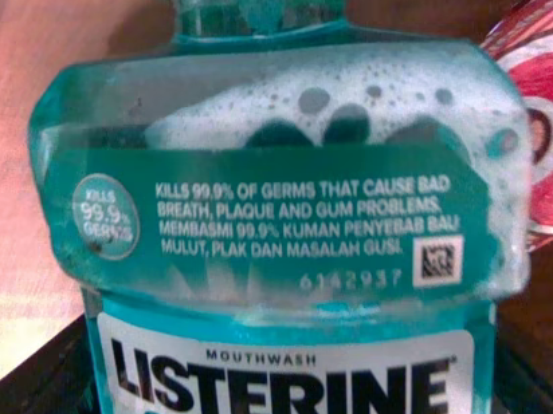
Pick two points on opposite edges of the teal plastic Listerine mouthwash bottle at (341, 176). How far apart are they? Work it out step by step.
Actual size ≈ 6.3 cm
Edges: (35, 176), (528, 176)
Size in the image = 528 - 35 = 493 px
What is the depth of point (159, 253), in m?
0.053
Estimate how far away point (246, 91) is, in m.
0.050
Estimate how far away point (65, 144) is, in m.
0.056
